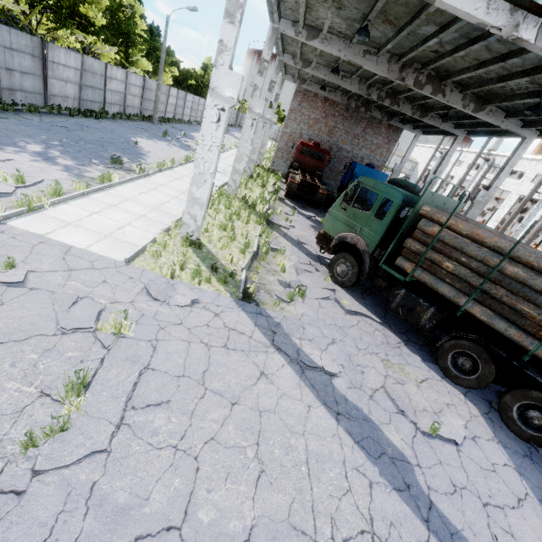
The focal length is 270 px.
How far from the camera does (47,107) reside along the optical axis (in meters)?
17.2

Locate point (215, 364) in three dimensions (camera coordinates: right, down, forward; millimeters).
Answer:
(-1045, 1763, 5105)

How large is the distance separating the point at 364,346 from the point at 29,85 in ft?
74.6

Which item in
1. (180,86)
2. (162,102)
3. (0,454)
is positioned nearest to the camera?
(0,454)

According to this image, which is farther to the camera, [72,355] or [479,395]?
[479,395]

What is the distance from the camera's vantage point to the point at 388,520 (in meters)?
3.84

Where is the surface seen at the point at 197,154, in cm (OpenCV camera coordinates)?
(-211, -335, 780)

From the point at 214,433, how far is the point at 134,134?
74.7 feet

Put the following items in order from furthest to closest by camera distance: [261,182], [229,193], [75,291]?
[261,182] → [229,193] → [75,291]

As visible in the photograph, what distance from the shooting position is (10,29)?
45.8 ft

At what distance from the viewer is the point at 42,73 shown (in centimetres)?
1641

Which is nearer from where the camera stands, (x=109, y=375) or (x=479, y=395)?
(x=109, y=375)

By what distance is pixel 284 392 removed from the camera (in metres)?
5.10

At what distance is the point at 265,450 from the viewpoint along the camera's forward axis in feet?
13.4

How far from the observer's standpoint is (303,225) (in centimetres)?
1495

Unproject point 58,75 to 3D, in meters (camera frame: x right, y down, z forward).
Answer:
(-13.59, -12.46, 17.30)

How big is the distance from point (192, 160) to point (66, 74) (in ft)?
31.4

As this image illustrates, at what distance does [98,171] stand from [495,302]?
47.4 feet

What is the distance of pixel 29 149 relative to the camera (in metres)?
10.9

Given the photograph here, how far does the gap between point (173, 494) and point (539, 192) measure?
43022mm

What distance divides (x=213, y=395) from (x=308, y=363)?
2184mm

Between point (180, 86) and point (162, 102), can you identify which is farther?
point (180, 86)

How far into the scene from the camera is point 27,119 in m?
14.3
